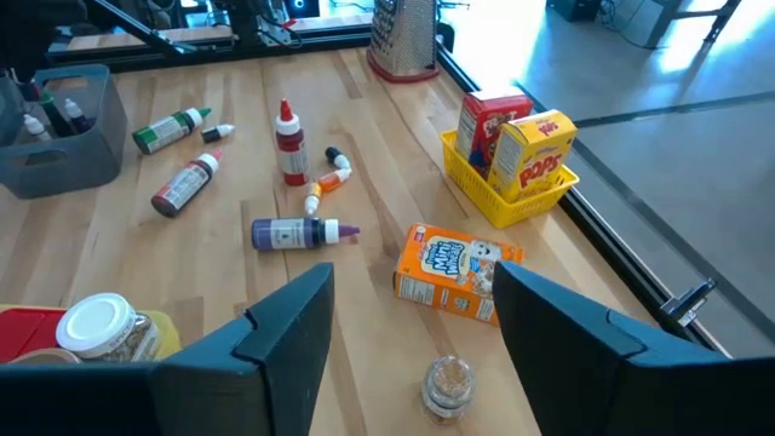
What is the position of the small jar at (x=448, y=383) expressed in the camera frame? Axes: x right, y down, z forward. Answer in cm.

(4.9, 13.0, 30.2)

